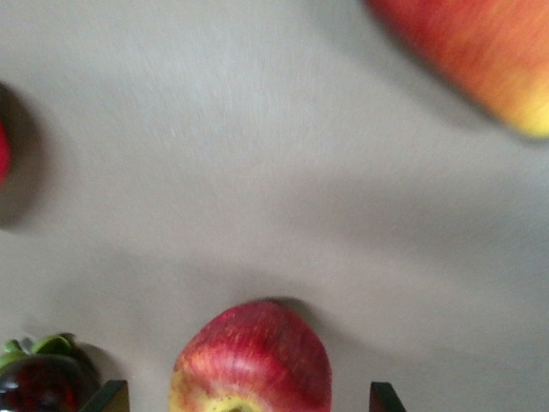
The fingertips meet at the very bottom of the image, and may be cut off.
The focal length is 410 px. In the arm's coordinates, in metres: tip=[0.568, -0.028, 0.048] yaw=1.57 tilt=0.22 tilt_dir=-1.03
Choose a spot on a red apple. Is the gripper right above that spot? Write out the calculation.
Red apple: pixel (250, 390)
Where the gripper would land: (249, 404)
Offset right in the picture ≈ 0.004 m
Offset up in the picture ≈ 0.013 m
Picture right, in the arm's axes = (cos(yaw), sin(yaw)) = (cos(1.57), sin(1.57)) = (0.001, 1.000)
Picture up, in the arm's axes = (-sin(yaw), cos(yaw)) = (-1.000, 0.001)
Move = offset right × picture right + offset up × picture up = 0.004 × (0.001, 1.000) + 0.013 × (-1.000, 0.001) = (-0.013, 0.004) m
Target = tip + move = (0.568, -0.028) + (-0.013, 0.004) = (0.555, -0.024) m
Distance to move = √((-0.013)² + 0.004²) = 0.014 m
Lined up (within 0.02 m)? 0.014 < 0.02, so yes
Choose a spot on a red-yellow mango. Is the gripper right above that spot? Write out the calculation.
Red-yellow mango: pixel (502, 52)
Where the gripper would land: (249, 404)
Offset right in the picture ≈ 0.086 m
Offset up in the picture ≈ 0.129 m
Picture right, in the arm's axes = (cos(yaw), sin(yaw)) = (cos(1.57), sin(1.57)) = (0.001, 1.000)
Picture up, in the arm's axes = (-sin(yaw), cos(yaw)) = (-1.000, 0.001)
Move = offset right × picture right + offset up × picture up = 0.086 × (0.001, 1.000) + 0.129 × (-1.000, 0.001) = (-0.129, 0.086) m
Target = tip + move = (0.568, -0.028) + (-0.129, 0.086) = (0.439, 0.058) m
Distance to move = √((-0.129)² + 0.086²) = 0.155 m
Lined up (within 0.02 m)? 0.155 ≥ 0.02, so no
